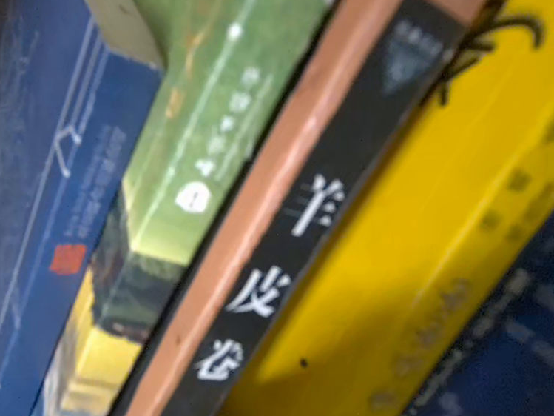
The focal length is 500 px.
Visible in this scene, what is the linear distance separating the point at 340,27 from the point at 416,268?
30 millimetres

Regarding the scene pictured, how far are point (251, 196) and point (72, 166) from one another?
3.0cm

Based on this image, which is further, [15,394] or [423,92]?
[15,394]

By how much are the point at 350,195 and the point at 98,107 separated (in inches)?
1.52

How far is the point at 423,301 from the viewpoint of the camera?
0.224 feet

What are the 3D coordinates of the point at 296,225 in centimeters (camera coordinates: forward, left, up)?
(6.9, -0.2, -0.2)

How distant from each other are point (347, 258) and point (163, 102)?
35mm

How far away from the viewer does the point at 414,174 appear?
0.235ft

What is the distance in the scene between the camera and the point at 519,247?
0.227ft

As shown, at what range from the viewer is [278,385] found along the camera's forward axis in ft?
0.27

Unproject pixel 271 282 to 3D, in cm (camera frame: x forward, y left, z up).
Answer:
(7.2, 0.1, -1.0)

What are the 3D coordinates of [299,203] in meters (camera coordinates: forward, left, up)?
(0.068, -0.003, 0.000)

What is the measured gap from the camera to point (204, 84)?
6.5 cm

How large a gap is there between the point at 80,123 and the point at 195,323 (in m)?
0.03

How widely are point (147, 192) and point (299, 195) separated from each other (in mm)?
23

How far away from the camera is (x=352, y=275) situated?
7.6 centimetres

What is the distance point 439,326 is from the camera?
0.07m

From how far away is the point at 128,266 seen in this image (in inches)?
2.93

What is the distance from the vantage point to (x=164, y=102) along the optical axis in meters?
0.07

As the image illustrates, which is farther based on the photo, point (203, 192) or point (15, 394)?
point (15, 394)
